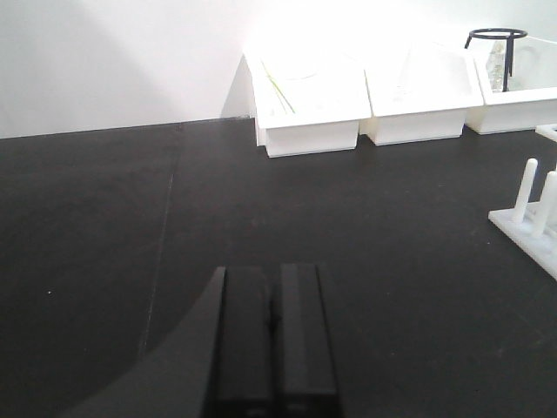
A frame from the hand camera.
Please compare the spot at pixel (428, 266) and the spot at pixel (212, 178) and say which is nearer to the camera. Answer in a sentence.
Comparing the spot at pixel (428, 266) and the spot at pixel (212, 178), the smaller distance from the camera belongs to the spot at pixel (428, 266).

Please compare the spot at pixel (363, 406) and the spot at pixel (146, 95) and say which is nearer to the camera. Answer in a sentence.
Comparing the spot at pixel (363, 406) and the spot at pixel (146, 95), the smaller distance from the camera belongs to the spot at pixel (363, 406).

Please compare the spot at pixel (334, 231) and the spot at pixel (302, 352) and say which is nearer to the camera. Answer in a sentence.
Comparing the spot at pixel (334, 231) and the spot at pixel (302, 352), the smaller distance from the camera belongs to the spot at pixel (302, 352).

